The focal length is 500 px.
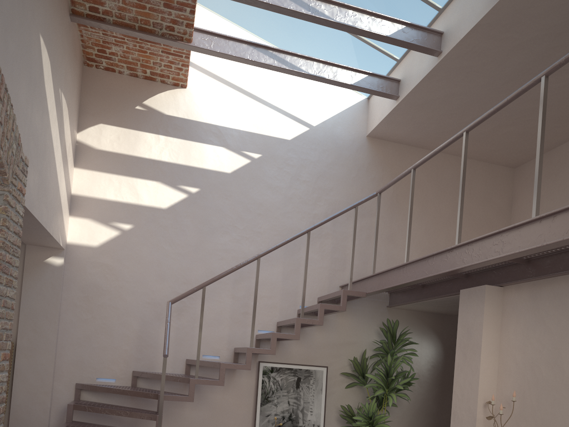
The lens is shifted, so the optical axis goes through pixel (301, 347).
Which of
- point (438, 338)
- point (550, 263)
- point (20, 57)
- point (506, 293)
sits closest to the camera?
point (20, 57)

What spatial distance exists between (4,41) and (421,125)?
468cm

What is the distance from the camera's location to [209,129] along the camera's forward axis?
6.12m

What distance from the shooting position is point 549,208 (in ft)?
21.7

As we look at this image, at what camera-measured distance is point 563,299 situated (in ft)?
12.7

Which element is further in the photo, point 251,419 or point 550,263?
point 251,419

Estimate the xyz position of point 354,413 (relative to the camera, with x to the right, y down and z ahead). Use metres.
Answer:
(0.62, 0.78, 5.97)

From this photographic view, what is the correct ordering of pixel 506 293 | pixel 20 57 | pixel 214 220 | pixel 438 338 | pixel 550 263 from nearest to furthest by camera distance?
pixel 20 57 < pixel 550 263 < pixel 506 293 < pixel 214 220 < pixel 438 338

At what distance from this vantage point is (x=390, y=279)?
17.0 feet

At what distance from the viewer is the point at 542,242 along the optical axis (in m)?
3.14

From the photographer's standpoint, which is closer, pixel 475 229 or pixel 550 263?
pixel 550 263

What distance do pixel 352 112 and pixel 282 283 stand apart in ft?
8.13

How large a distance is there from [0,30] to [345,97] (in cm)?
451

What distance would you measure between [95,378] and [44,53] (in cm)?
322

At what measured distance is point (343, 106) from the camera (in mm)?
6604

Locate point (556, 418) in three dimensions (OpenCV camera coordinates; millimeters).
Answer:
(1936, 533, 3825)

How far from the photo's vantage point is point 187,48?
5.18 m

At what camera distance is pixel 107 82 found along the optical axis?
580 centimetres

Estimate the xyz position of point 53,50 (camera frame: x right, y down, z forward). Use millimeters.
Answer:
(-2141, -2565, 4349)

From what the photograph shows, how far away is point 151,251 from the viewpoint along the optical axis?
5.93m

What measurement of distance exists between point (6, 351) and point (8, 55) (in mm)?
1991

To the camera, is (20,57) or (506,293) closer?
(20,57)

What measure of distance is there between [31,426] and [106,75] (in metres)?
4.07
